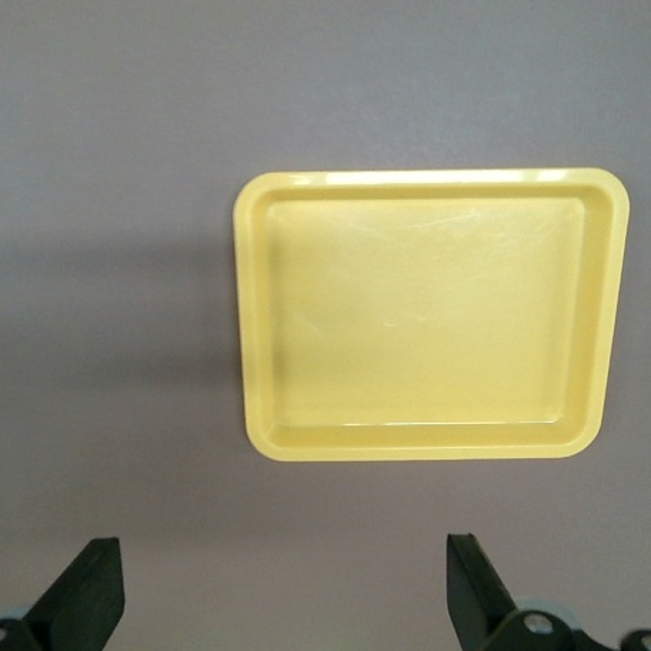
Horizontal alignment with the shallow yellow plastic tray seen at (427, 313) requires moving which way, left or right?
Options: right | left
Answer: right
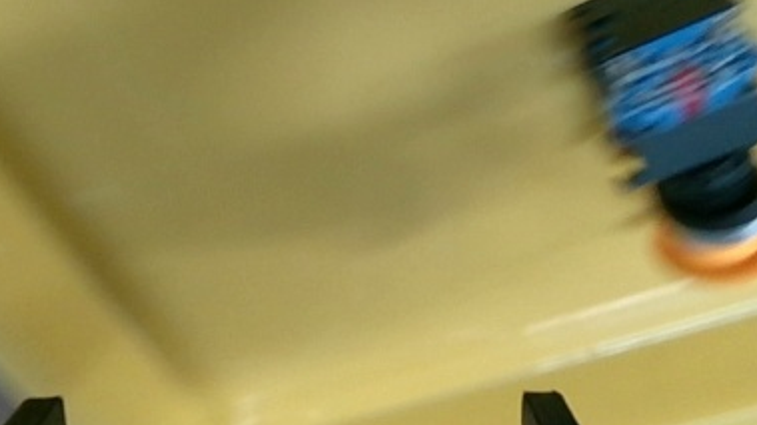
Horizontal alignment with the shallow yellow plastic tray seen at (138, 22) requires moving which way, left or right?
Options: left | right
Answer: left
